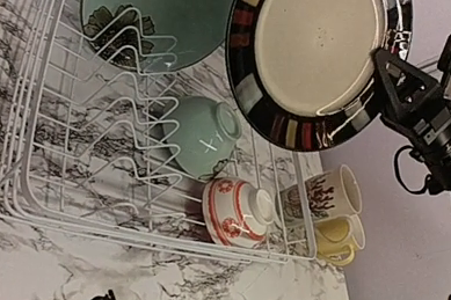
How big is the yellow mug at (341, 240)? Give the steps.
Real size: about 9.2 cm
Endpoints: (317, 244), (365, 238)
Apparent size = sqrt((365 - 317)^2 + (244 - 238)^2) = 48 px
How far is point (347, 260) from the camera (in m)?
0.699
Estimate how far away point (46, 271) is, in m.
0.286
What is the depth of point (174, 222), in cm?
46.0
